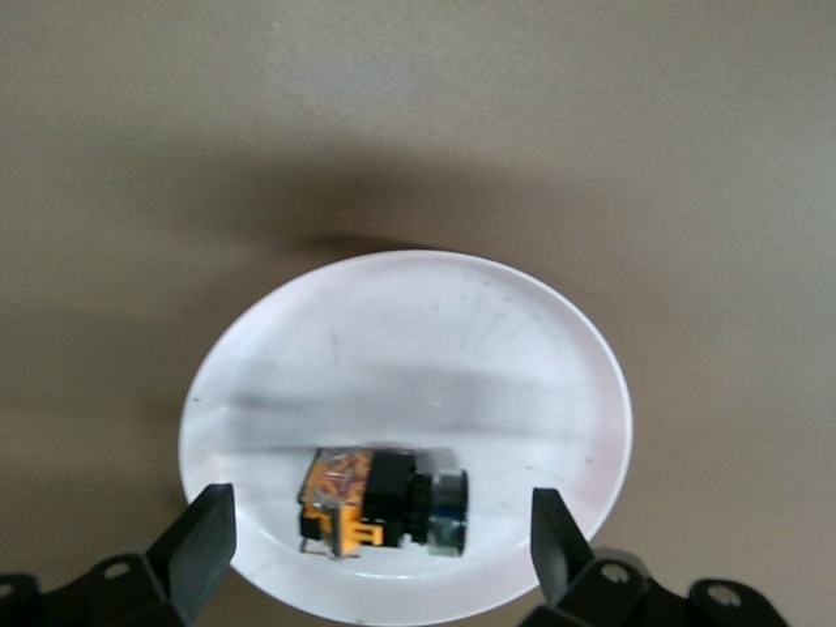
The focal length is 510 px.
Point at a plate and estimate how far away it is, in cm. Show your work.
Location: (446, 355)
Edge pixels: (180, 438), (630, 438)
Span in pixels = 630 − 180 = 450 px
Real span ≈ 18.4 cm
Distance from the camera = focal length × real span / span in pixels = 510 × 18.4 / 450 = 20.9 cm
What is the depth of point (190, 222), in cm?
18.6
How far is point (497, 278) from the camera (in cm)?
19.4
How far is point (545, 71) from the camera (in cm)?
17.7
